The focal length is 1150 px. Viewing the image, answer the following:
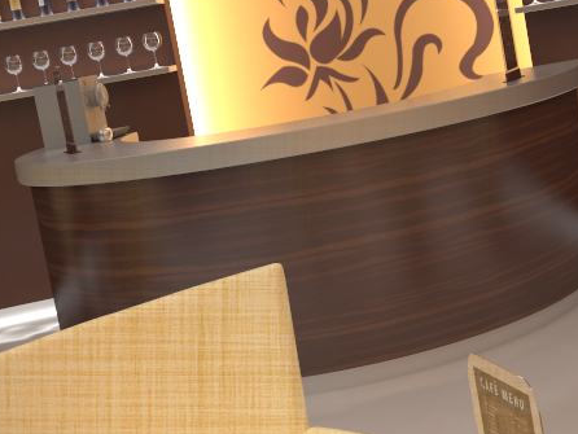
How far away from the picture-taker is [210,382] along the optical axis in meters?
2.43

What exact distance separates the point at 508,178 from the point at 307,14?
127 inches

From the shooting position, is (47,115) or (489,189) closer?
(489,189)

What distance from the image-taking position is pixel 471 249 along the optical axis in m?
4.84

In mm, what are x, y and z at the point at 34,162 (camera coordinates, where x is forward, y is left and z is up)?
(5396, 1148, 254)

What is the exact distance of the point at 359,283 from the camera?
15.5ft

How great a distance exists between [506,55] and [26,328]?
3.61 m

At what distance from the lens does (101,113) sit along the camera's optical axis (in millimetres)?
6253

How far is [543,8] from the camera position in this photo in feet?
20.9

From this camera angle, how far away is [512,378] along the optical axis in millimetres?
1440

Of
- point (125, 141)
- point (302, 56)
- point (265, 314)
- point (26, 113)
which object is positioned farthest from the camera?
point (302, 56)

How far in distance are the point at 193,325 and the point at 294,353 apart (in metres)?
0.21

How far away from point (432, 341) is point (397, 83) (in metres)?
3.24

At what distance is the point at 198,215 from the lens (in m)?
4.78

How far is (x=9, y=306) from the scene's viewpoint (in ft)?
24.5

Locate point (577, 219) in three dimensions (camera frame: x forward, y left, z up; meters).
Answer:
(5.31, -1.35, -0.02)

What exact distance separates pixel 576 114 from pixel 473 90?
2.47 feet

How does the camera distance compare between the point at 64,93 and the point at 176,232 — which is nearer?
the point at 176,232

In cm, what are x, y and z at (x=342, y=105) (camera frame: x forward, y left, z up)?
(785, -37, 76)

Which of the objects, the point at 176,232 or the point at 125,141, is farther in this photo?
the point at 125,141

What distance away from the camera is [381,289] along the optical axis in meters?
4.75

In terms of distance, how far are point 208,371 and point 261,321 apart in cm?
15

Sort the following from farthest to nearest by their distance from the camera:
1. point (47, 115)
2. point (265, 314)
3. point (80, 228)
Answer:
point (47, 115)
point (80, 228)
point (265, 314)
